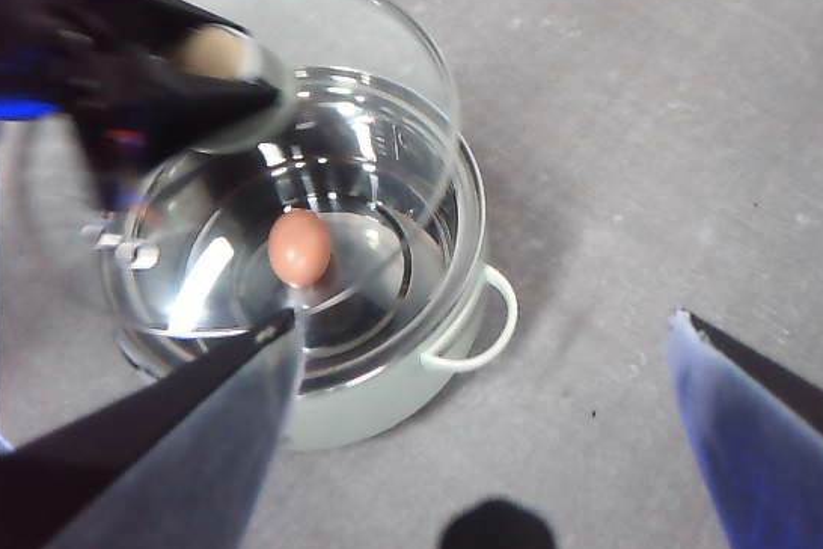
[request] Which is closer to the manipulator's fingertips, the pot at x=446, y=349 or the brown egg at x=302, y=249? Reply in plain English.
[reply] Of the pot at x=446, y=349 and the brown egg at x=302, y=249, the one with less distance to the fingertips is the pot.
